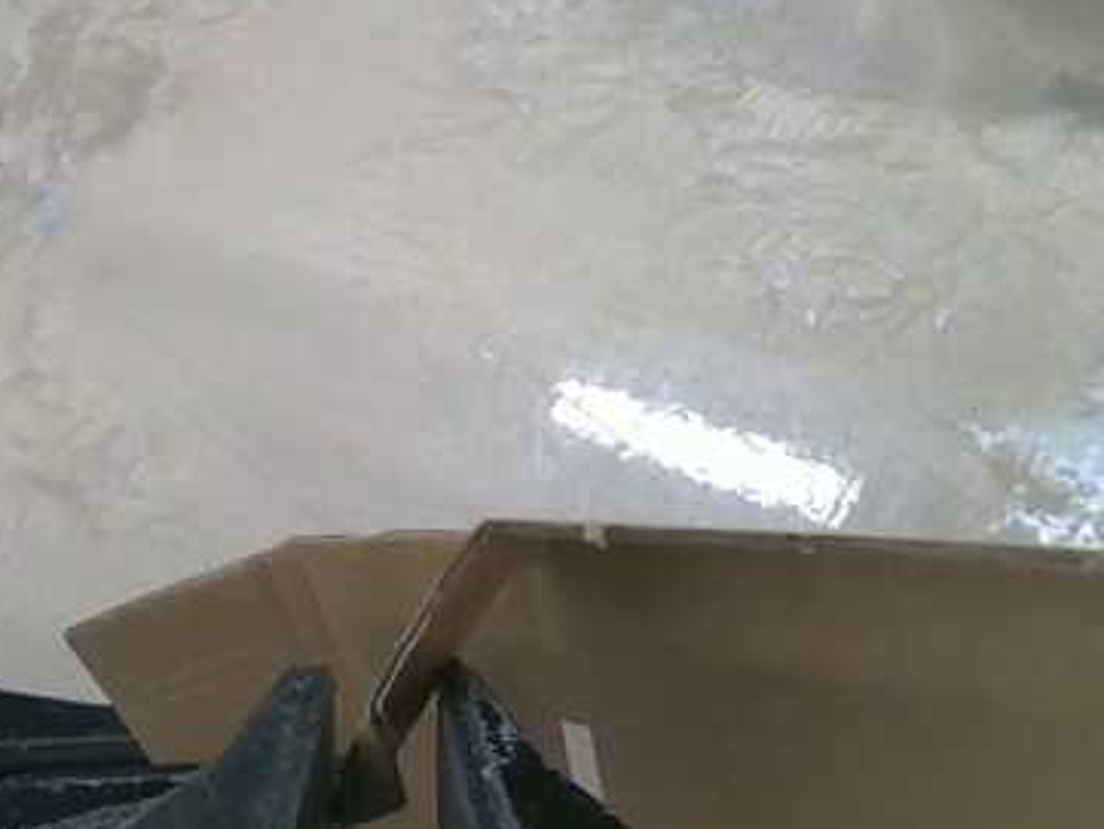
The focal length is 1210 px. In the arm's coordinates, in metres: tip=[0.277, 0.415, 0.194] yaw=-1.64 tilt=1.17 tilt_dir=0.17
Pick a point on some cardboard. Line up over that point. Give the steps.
Cardboard: at (854, 726)
Going straight down, the gripper lands at: (383, 692)
Error right in the picture ≈ 0.049 m
Error up in the picture ≈ -0.004 m
Picture right, in the arm's axes = (cos(yaw), sin(yaw)) = (cos(-1.64), sin(-1.64)) = (-0.069, -0.998)
Picture up, in the arm's axes = (-sin(yaw), cos(yaw)) = (0.998, -0.069)
Move = error right * picture right + error up * picture up = 0.049 * (-0.069, -0.998) + (-0.004) * (0.998, -0.069) = (-0.007, -0.049) m
Target = tip + move = (0.277, 0.415) + (-0.007, -0.049) = (0.270, 0.366) m
Distance to move = sqrt((-0.007)^2 + (-0.049)^2) = 0.049 m
Lined up before moving (within 0.02 m)? 0.049 >= 0.02, so no
